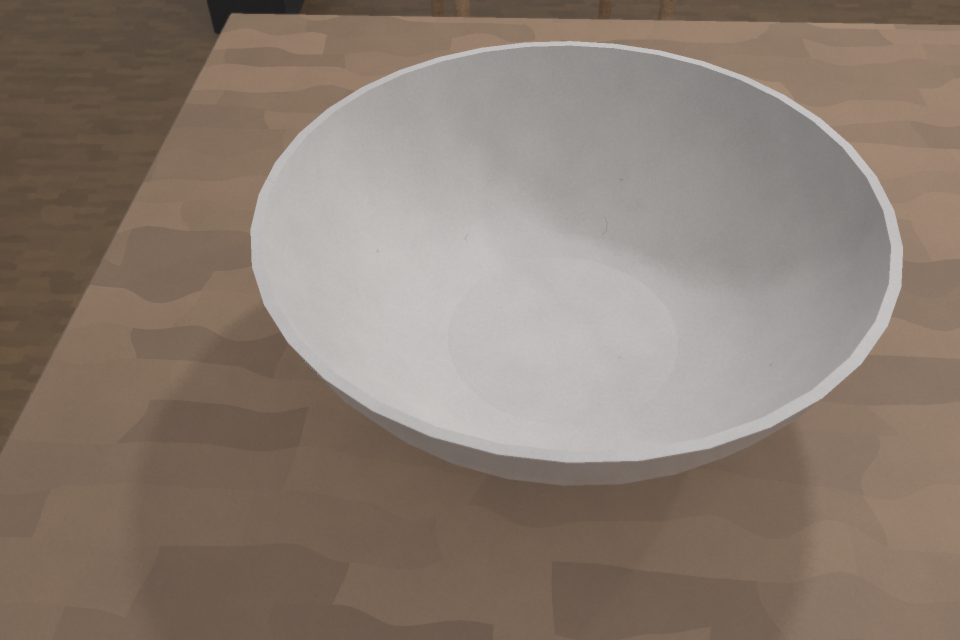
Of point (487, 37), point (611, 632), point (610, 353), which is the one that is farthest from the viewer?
point (487, 37)

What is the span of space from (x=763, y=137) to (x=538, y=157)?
0.077m

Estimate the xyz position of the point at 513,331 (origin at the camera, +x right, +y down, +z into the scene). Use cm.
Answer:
(1.1, 0.4, 30.4)

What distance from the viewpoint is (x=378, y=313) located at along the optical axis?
0.297m

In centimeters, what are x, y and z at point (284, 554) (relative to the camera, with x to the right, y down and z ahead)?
(-5.3, 6.3, 25.3)

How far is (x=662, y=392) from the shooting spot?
28.4 centimetres

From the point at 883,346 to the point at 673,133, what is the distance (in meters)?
0.099

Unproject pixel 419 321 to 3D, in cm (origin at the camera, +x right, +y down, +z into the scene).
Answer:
(-2.0, 0.0, 30.5)

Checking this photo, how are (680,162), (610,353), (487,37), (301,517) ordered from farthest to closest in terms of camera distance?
(487,37), (680,162), (610,353), (301,517)

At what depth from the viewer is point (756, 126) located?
30.5 cm

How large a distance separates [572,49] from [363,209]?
9.2cm

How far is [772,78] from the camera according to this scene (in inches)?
16.25

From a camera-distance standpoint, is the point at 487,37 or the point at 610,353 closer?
the point at 610,353

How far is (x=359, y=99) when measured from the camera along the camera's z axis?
30.4cm

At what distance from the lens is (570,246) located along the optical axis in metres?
0.330

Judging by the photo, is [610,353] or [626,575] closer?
[626,575]

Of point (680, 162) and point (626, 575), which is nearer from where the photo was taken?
point (626, 575)

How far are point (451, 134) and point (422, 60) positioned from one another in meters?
0.117

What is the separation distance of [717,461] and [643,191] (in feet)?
0.342

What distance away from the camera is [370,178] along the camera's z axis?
1.022ft

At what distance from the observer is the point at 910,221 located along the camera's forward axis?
0.344 m

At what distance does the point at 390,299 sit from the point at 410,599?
0.328ft

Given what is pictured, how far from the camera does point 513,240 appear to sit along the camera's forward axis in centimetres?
33.2
